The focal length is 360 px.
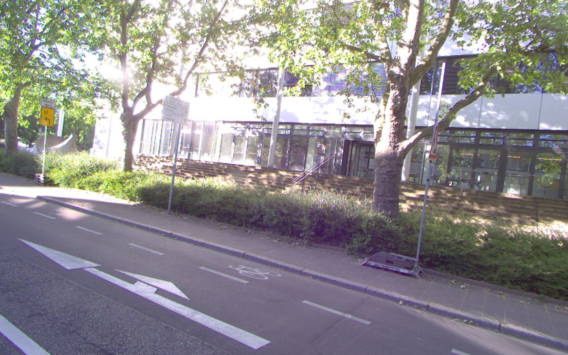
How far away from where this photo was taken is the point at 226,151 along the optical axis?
28558mm

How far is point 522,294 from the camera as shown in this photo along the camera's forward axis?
21.8 feet

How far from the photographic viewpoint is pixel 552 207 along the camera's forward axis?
1310 cm

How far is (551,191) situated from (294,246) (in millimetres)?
18265

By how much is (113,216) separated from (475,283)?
904 centimetres

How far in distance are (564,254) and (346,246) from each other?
4.29 m

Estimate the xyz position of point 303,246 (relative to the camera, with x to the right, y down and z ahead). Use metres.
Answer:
(0.47, 1.63, 8.83)

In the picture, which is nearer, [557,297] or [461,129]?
[557,297]

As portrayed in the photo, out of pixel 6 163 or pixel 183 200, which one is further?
pixel 6 163

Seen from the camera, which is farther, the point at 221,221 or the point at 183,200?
the point at 183,200

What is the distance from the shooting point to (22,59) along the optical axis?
1777cm

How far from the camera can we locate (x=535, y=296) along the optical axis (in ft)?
21.5

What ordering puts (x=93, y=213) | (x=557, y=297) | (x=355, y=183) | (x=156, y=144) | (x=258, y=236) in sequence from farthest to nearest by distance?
(x=156, y=144)
(x=355, y=183)
(x=93, y=213)
(x=258, y=236)
(x=557, y=297)

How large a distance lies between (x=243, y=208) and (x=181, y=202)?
2341 mm

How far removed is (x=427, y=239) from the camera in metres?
7.87

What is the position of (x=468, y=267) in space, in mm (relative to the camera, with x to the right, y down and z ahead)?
(3725, 1748, 7333)

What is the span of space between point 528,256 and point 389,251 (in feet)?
8.71

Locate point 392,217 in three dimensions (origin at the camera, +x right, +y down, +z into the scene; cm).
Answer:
(259, 92, 865)

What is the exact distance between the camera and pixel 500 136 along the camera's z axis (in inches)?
886

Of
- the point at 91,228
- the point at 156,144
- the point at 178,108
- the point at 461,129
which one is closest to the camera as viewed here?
the point at 91,228

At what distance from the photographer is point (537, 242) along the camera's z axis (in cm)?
765

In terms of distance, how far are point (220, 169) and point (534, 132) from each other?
16.4m

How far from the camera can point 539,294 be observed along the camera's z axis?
21.9 feet
